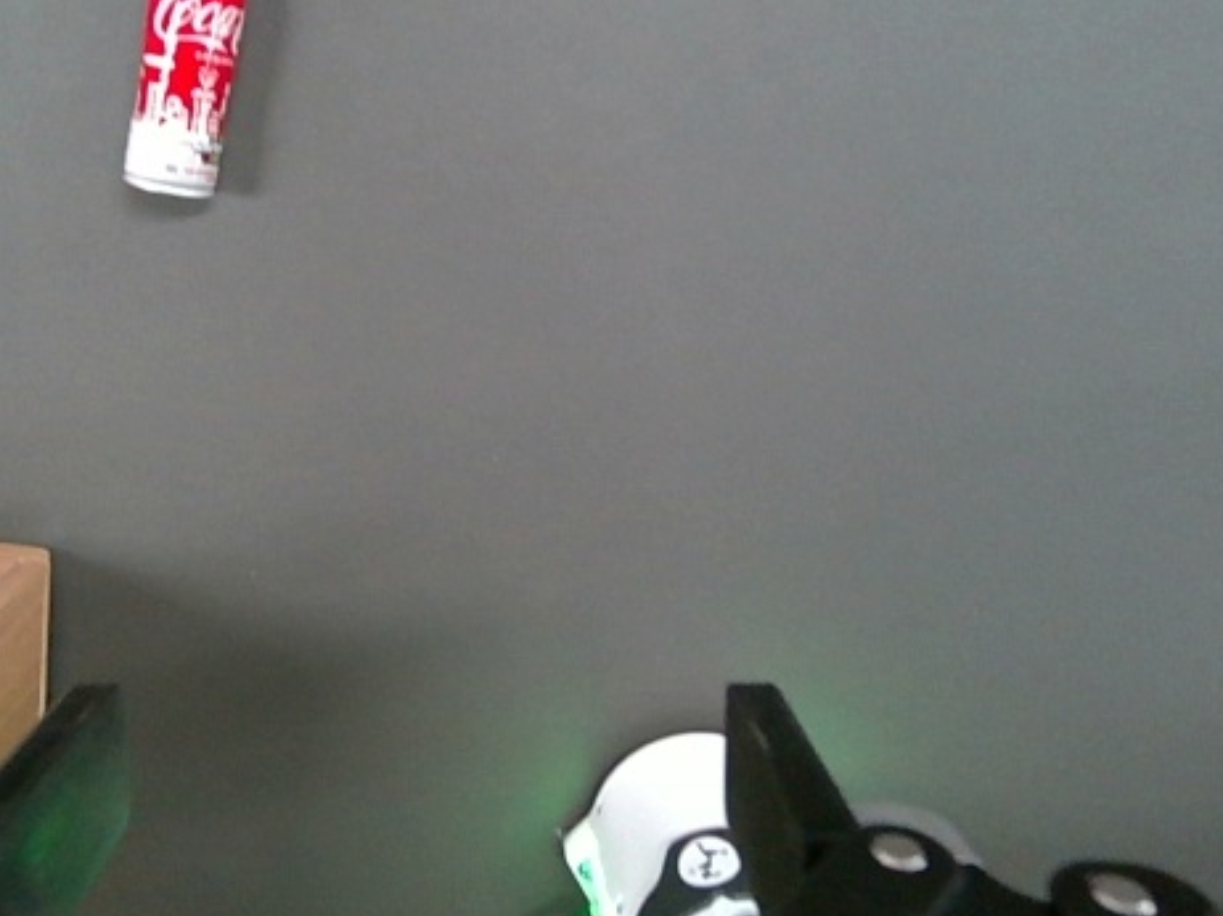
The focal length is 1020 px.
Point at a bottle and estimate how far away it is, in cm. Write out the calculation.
Position in the image: (191, 41)
Edges: (150, 15), (239, 29)
Apparent size = √((239 - 150)² + (29 - 15)²) = 90 px
True size ≈ 4.8 cm
Distance = focal length · true size / apparent size = 1020 · 4.8 / 90 = 54.4 cm
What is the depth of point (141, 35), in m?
0.600
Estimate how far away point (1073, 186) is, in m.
0.633
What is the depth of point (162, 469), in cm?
66.0
